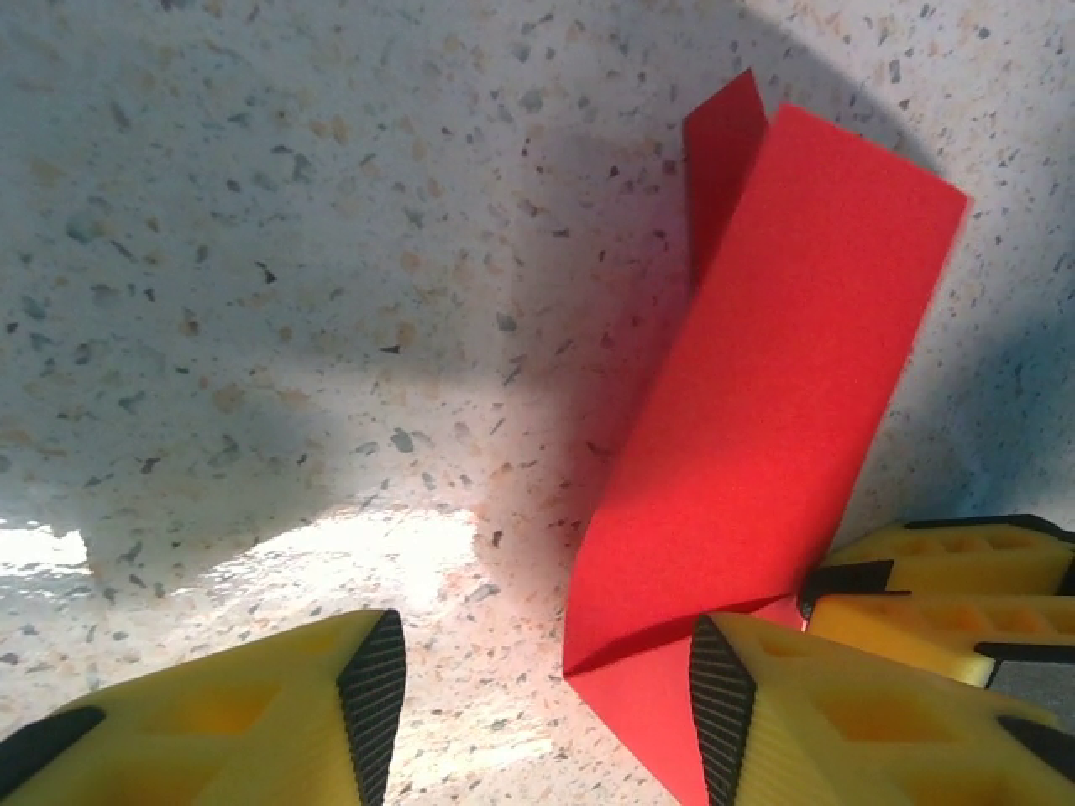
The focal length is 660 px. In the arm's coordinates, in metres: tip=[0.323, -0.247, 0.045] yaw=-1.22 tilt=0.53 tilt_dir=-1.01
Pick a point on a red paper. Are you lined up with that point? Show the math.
Red paper: at (744, 452)
Going straight down, the gripper lands at: (455, 529)
Error right in the picture ≈ 0.068 m
Error up in the picture ≈ 0.002 m
Picture right, in the arm's axes = (cos(yaw), sin(yaw)) = (cos(-1.22), sin(-1.22)) = (0.344, -0.939)
Picture up, in the arm's axes = (-sin(yaw), cos(yaw)) = (0.939, 0.344)
Move = error right · picture right + error up · picture up = 0.068 · (0.344, -0.939) + 0.002 · (0.939, 0.344) = (0.025, -0.063) m
Goal = tip + move = (0.323, -0.247) + (0.025, -0.063) = (0.348, -0.310) m
Distance to move = √(0.025² + (-0.063)²) = 0.068 m
Lined up (within 0.02 m)? 0.068 ≥ 0.02, so no
